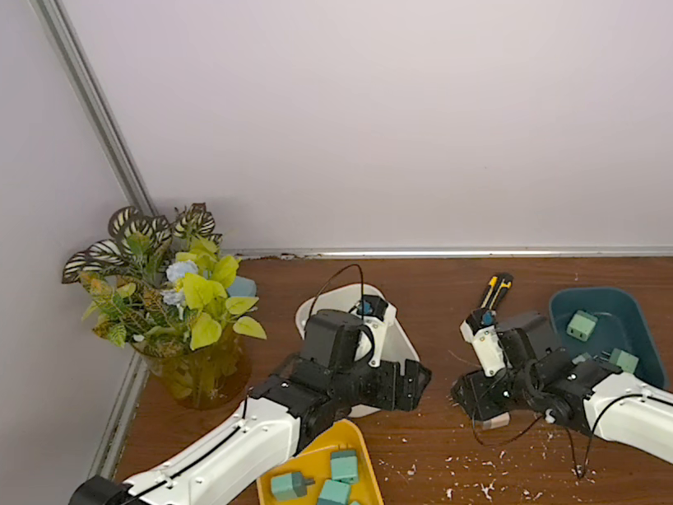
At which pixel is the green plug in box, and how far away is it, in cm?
(582, 324), 108.7 cm
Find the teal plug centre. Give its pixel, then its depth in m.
(333, 496), 0.887 m
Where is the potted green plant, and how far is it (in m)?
(168, 289), 0.849 m
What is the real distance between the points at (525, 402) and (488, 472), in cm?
28.2
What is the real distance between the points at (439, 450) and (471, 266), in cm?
41.2
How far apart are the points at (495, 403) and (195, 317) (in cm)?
42.6
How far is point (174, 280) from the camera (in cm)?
85.2
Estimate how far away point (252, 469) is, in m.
0.563
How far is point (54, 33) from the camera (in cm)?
87.8
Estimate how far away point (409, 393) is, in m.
0.781
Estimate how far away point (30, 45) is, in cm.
87.9
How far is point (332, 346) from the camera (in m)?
0.673
